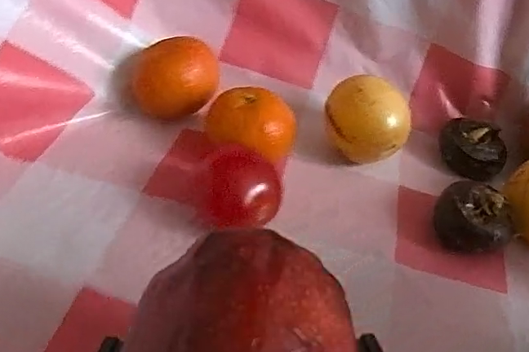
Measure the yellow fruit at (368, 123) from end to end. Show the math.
Physical span ≈ 4.4 cm
Endpoints: (361, 75), (374, 161)
Span in the image = √((374 − 361)² + (161 − 75)²) = 87 px
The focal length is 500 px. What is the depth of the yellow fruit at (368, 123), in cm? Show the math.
Depth = focal length × physical span / span in the image = 500 × 4.4 / 87 = 25.3 cm
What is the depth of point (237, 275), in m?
0.096
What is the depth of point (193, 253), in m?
0.105
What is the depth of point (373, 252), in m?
0.213
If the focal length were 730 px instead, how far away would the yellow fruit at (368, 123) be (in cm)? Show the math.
Depth = focal length × physical span / span in the image = 730 × 4.4 / 87 = 36.9 cm
